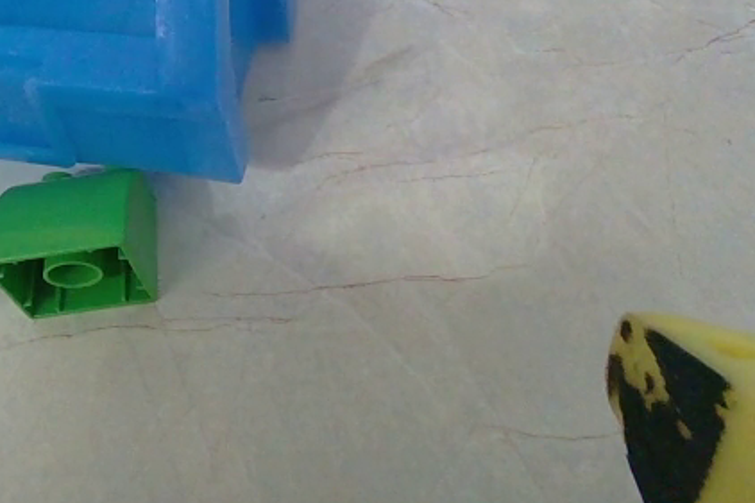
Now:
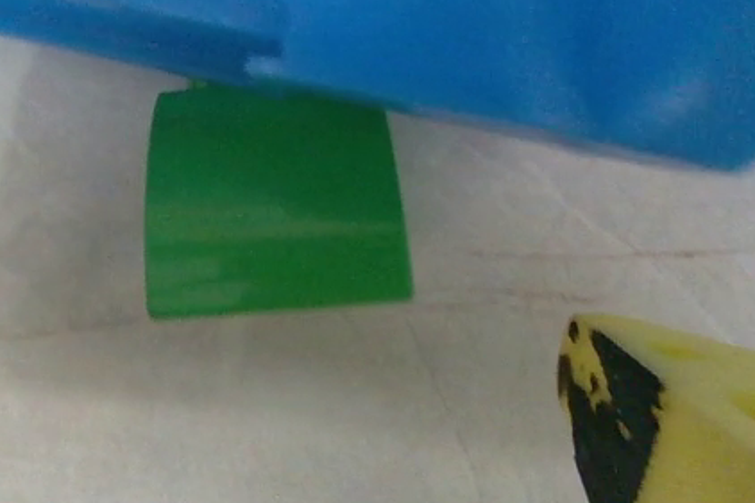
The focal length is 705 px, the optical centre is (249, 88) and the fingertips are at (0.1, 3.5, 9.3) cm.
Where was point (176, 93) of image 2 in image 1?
[25, 182]
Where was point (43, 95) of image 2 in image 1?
out of view
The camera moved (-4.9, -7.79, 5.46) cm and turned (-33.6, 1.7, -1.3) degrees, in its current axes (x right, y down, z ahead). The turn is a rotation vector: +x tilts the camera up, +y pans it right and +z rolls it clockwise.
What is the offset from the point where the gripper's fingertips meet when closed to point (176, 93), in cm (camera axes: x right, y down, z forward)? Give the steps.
In image 1: (25, 182)
Lens distortion: small
Without the rotation = (25, 182) rotated by (33.6, -1.7, 1.3) degrees = (-21, -264)
Parallax in y = -264 - 93 = -357 px
Pixels from centre = -264 - 88 = -352 px
Depth = (focal length × move down - pixels from centre × move ahead) / parallax = (705 × (-7.79) - (-352) × 5.46) / (-357) = (-5491.95 - (-1921.92)) / (-357) = -3570.03 / (-357) = 10.0 cm
Right of the camera = (x - centre x) × depth / focal length = (176 - 249) × 10.0 / 705 = -1.0 cm
Down from the camera = (y - centre y) × depth / focal length = (93 - 88) × 10.0 / 705 = 0.1 cm
Offset = (right, down, depth) - fingertips = (-1.0, 0.1, 10.0) - (0.1, 3.5, 9.3) = (-1.1, -3.4, 0.7) cm
Would the fingertips close on that exact spot? no
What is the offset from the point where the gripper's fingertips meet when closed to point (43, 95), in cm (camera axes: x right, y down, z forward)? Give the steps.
In image 1: out of view, so can't triangulate
Depth ≈ 11.9 cm
Right of the camera = (x - centre x) × depth / focal length = (43 - 249) × 11.9 / 705 = -3.5 cm
Down from the camera = (y - centre y) × depth / focal length = (95 - 88) × 11.9 / 705 = 0.1 cm
Offset = (right, down, depth) - fingertips = (-3.5, 0.1, 11.9) - (0.1, 3.5, 9.3) = (-3.6, -3.4, 2.6) cm
Would the fingertips close on that exact spot? no
